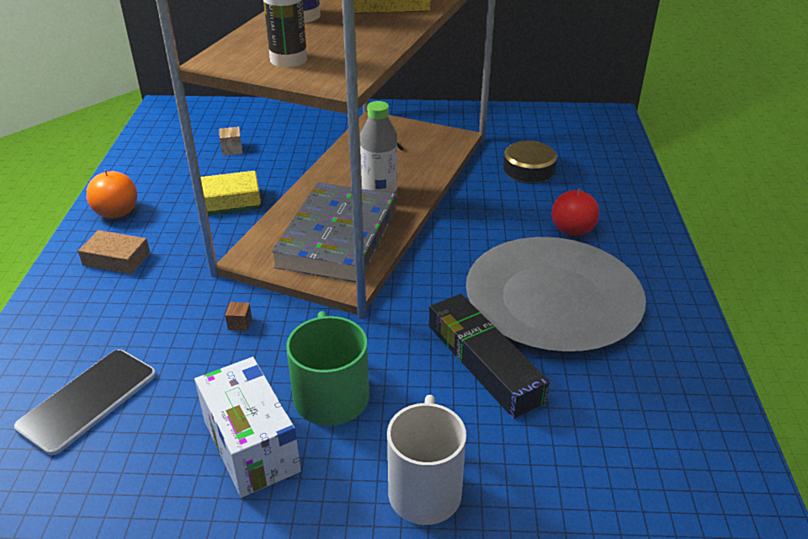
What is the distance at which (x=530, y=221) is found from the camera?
117.2cm

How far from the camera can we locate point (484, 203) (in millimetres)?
1209

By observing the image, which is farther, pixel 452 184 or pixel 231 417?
pixel 452 184

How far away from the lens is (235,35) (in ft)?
3.156

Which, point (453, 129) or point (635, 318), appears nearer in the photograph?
point (635, 318)

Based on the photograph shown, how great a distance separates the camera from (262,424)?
77.3cm

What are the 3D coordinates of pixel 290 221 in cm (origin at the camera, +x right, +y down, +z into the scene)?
(-16.6, -7.0, 114.6)

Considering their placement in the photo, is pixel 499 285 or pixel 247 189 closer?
pixel 499 285

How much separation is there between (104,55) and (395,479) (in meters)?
2.925

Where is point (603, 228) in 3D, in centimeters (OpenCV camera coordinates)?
(29.6, -6.1, 115.6)

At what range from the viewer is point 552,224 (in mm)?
1165

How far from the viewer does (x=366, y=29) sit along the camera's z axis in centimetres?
97.9

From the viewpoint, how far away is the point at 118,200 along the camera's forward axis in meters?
1.139

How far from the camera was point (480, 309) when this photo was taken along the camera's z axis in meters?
0.987

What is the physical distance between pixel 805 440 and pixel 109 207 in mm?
1642

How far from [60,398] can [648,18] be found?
112.8 cm

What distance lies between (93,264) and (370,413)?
1.546ft
